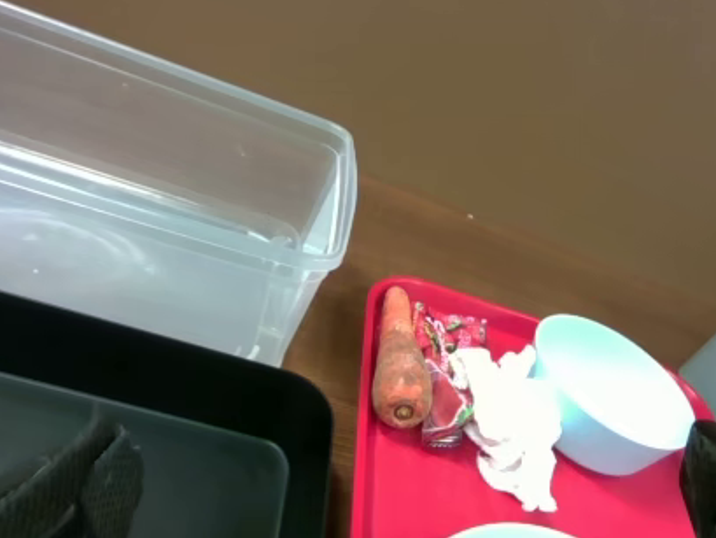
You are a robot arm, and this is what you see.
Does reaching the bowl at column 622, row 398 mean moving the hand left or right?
Right.
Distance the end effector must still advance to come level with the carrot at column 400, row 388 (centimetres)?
17.5 cm.
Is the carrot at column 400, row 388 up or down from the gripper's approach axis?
Down.
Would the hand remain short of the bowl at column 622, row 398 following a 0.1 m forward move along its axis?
Yep.
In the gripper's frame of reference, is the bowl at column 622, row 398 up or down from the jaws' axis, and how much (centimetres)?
20.5 cm down.
